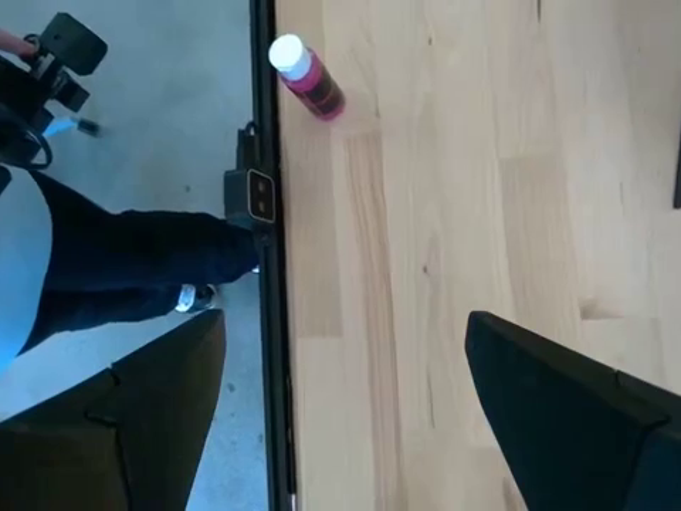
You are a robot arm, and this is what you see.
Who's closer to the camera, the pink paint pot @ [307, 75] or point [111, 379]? point [111, 379]
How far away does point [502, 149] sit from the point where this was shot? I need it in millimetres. around 382 millimetres
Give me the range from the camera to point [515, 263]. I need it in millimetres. around 373 millimetres
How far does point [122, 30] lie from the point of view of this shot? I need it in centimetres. around 158.9 centimetres
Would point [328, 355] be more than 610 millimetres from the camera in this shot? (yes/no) no
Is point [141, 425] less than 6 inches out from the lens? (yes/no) yes
